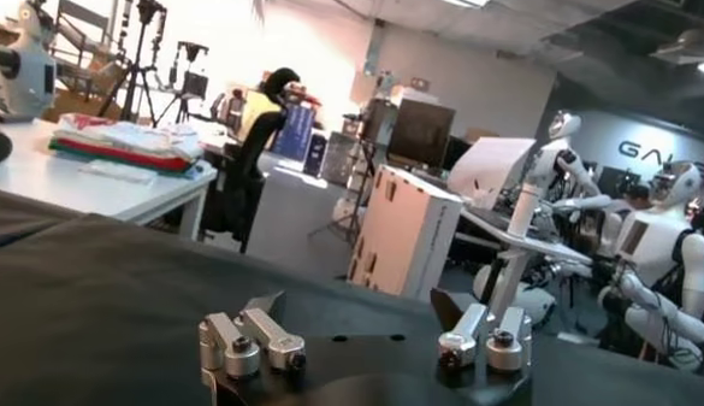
Q1. From where this photo was taken, how far away is point column 418, row 103?
A1. 2.26m

Q2. What's the as-the-crow-flies distance from point column 531, row 84 to point column 362, row 47?
A2. 3.02m

Q3. checking depth order, point column 591, row 207 or point column 362, row 47 nearer the camera?
A3. point column 591, row 207

Q4. How much distance separates the camera from point column 532, row 143?
A4. 2.35m

Q5. What's the range from the camera to point column 581, row 23?
A5. 5.89m

Q6. Report the point-to-point distance between point column 418, row 103 and point column 532, row 143.
A6. 0.73m

Q7. How far away does point column 531, row 84 sit from the point where this was shot?
A7. 6.95m

